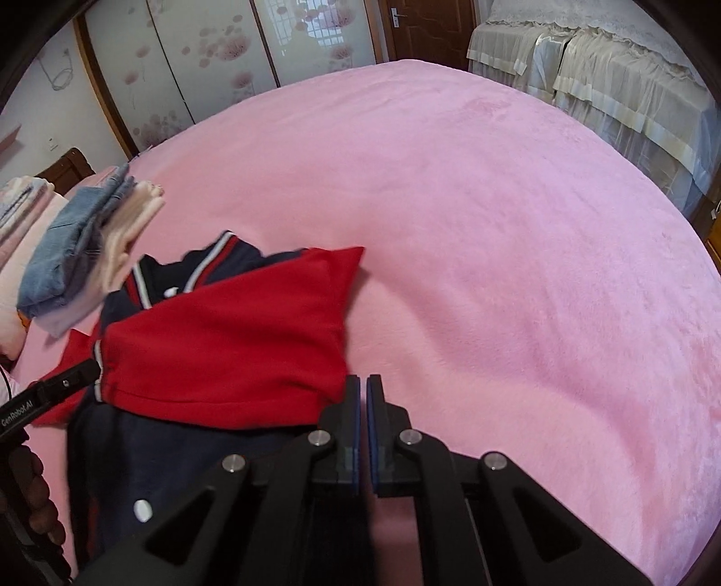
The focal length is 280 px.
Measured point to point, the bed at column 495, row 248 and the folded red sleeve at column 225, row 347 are 7.6 in apart.
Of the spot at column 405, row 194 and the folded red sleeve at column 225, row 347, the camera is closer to the folded red sleeve at column 225, row 347.
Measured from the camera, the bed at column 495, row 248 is 6.8 in away.
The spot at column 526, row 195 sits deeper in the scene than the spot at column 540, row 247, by 1.2 in.
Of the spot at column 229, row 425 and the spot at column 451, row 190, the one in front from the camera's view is the spot at column 229, row 425.
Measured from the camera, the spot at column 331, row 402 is 4.9 in away.
